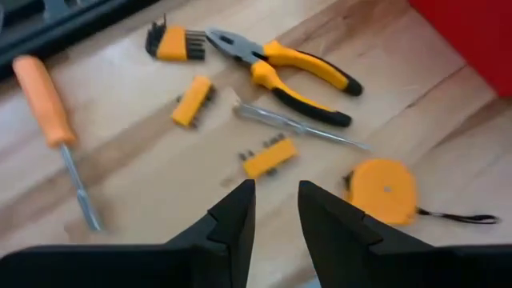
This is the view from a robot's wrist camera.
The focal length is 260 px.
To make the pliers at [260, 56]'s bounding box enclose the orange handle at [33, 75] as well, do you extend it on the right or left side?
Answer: left
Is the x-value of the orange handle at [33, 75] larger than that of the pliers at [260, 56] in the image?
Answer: no
